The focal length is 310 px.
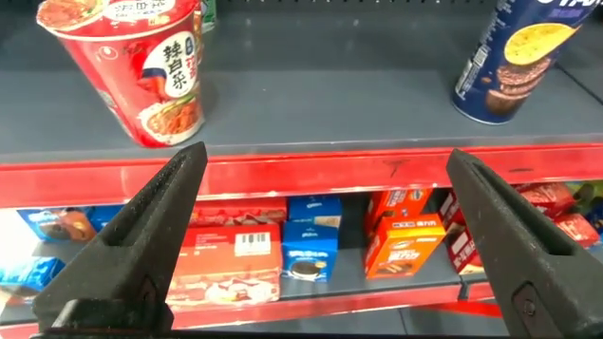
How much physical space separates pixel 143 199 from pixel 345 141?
0.220 m

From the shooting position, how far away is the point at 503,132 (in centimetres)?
31.0

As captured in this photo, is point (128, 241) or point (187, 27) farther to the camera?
point (187, 27)

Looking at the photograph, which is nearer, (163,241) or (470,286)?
(163,241)

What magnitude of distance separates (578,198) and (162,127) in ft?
2.398

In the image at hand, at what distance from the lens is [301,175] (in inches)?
11.34

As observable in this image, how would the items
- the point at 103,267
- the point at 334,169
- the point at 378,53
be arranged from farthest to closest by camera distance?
the point at 378,53, the point at 334,169, the point at 103,267

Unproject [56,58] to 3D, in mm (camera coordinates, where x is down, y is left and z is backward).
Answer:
(-126, 277, -352)

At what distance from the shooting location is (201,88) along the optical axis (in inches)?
13.09

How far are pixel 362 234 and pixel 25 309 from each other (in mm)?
630

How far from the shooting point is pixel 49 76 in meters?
0.331

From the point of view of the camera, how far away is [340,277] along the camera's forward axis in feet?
2.068

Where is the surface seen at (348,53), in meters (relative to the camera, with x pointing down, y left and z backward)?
(-0.144, -0.060, -0.390)

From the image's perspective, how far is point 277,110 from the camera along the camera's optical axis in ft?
1.033

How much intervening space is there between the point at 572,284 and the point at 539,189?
2.145 feet

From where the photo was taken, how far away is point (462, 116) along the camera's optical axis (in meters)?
0.326

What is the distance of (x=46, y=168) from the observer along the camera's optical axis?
0.831 ft

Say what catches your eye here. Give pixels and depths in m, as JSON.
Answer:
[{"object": "red noodle cup", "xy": [140, 56], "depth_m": 0.209}]
